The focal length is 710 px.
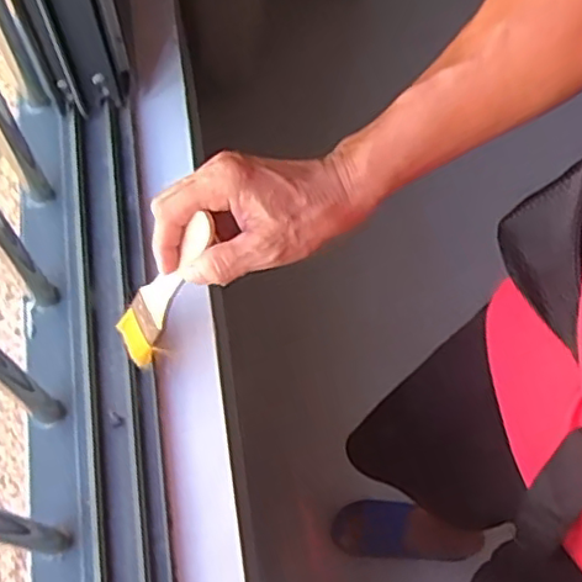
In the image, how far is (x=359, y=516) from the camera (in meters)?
1.25

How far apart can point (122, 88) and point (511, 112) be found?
37.6cm

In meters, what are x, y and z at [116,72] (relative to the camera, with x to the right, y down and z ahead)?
(-0.160, -0.200, 0.665)

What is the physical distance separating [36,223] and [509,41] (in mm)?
422

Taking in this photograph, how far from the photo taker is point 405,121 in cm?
46.0

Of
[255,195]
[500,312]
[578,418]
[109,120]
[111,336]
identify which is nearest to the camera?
[578,418]

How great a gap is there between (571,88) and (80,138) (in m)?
0.44

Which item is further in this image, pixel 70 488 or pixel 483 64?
pixel 70 488

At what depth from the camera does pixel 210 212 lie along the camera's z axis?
474 mm

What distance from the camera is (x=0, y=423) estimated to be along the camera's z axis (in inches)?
22.29

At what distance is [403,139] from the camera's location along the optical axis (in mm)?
462

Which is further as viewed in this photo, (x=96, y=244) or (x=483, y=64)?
(x=96, y=244)

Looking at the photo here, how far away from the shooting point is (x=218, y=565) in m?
0.53

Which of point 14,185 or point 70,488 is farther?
point 14,185

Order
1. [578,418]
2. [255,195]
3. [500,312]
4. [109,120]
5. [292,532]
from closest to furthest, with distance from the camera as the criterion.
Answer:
1. [578,418]
2. [255,195]
3. [500,312]
4. [109,120]
5. [292,532]

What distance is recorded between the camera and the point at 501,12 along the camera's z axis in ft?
1.43

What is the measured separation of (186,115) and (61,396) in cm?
30.2

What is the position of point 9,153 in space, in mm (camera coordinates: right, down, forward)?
(-237, -115, 605)

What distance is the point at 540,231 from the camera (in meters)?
0.47

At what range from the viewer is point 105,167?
654 millimetres

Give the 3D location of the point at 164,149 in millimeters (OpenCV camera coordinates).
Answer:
(-123, -137, 701)

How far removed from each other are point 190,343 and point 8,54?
30.9 cm

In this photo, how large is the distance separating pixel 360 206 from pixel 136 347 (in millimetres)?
205
